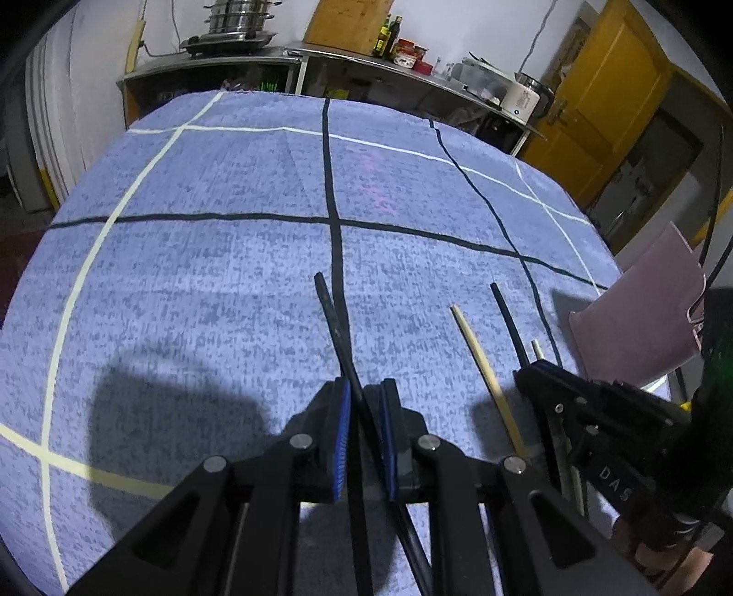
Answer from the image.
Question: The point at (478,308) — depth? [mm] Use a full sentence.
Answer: Relative to the camera, the point at (478,308) sits at a depth of 175 mm.

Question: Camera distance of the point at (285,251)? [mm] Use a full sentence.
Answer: The camera sees the point at (285,251) at a depth of 155 mm.

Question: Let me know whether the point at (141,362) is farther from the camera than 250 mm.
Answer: no

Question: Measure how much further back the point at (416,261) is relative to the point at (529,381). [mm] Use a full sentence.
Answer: From the camera, the point at (416,261) is more distant than the point at (529,381) by 35 mm.

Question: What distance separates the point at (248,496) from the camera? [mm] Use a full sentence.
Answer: In this image, the depth of the point at (248,496) is roughly 63 mm.

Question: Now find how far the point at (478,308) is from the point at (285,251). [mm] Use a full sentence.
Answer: As the crow flies, the point at (285,251) to the point at (478,308) is 126 mm.

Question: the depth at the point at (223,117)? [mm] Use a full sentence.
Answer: The distance between the lens and the point at (223,117) is 231 mm.

